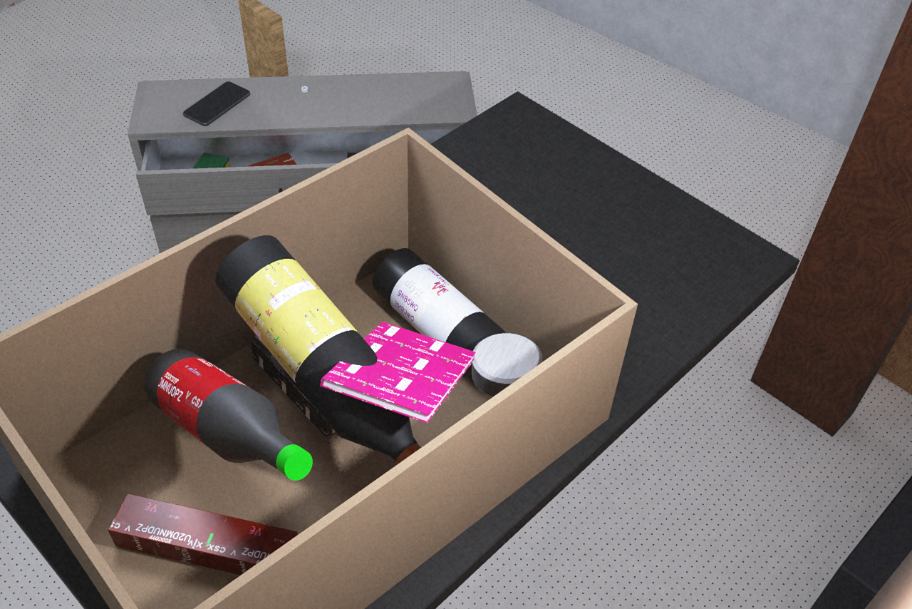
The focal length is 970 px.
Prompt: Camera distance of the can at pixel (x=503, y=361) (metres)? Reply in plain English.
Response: Maybe 1.156 meters.

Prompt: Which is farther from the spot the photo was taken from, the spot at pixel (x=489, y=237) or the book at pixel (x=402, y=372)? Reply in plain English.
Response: The spot at pixel (x=489, y=237) is more distant.

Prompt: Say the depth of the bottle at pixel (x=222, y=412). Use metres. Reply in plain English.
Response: Its depth is about 0.985 meters.

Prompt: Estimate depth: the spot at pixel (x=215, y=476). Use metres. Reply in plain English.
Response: 1.158 meters.

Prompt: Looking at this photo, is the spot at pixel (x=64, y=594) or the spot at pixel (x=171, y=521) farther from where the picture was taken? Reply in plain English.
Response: Farther: the spot at pixel (x=64, y=594)

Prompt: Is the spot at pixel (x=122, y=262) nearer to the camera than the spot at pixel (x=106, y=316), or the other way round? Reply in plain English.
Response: Pretty sure it's the spot at pixel (x=106, y=316).

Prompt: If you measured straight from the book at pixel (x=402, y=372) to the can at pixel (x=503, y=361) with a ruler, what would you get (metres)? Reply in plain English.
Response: It comes to 0.171 meters.

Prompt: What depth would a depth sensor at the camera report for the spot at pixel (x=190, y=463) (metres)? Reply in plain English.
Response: Looks like 1.169 meters.

